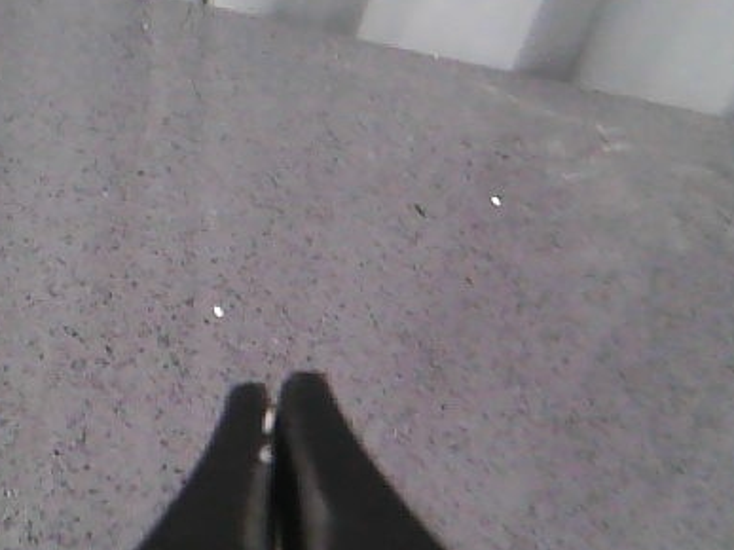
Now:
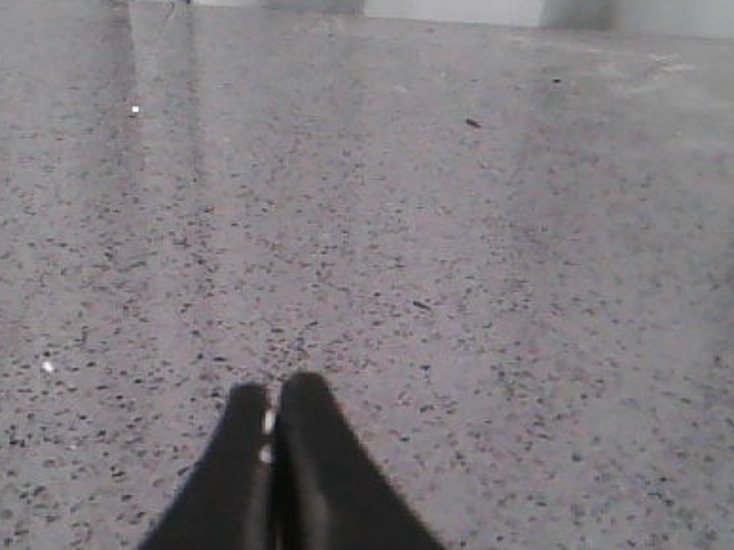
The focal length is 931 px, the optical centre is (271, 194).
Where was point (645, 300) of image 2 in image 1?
[496, 438]
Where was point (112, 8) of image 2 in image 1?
[137, 4]
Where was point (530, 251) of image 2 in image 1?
[425, 375]
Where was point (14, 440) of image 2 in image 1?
[30, 534]
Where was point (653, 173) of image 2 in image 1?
[549, 290]
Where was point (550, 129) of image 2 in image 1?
[482, 224]
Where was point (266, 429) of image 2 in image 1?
on the gripper
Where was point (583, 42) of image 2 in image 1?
[545, 101]
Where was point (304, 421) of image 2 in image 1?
on the gripper
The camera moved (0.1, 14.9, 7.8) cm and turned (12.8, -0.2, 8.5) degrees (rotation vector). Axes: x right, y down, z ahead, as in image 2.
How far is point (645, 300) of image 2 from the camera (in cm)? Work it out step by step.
Match in image 1: (496, 438)
Lens distortion: small
With the camera's turn undone = (496, 438) rotated by (-12.8, 0.2, -8.5) degrees = (572, 637)
Parallax in y = 637 - 300 = 337 px
Pixels from centre = 637 - 194 = 443 px
Depth = (focal length × move down - pixels from centre × move ahead) / parallax = (931 × 14.9 - 443 × 7.8) / 337 = (13871.9 - 3455.4) / 337 = 10416.5 / 337 = 30.9 cm
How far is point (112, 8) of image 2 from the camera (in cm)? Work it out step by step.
Match in image 1: (137, 4)
Lens distortion: small
With the camera's turn undone = (137, 4) rotated by (-12.8, 0.2, -8.5) degrees = (132, 235)
Parallax in y = 235 - 8 = 227 px
Pixels from centre = 235 - 194 = 41 px
Depth = (focal length × move down - pixels from centre × move ahead) / parallax = (931 × 14.9 - 41 × 7.8) / 227 = (13871.9 - 319.8) / 227 = 13552.1 / 227 = 59.7 cm
